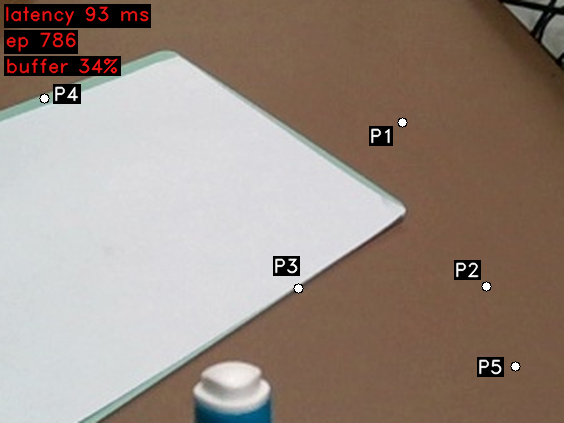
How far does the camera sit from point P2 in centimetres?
37.7
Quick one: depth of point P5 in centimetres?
34.0
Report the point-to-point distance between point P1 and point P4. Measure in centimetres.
23.0
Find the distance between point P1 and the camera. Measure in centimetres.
48.4
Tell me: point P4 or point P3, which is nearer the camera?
point P3
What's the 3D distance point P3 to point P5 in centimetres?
10.9
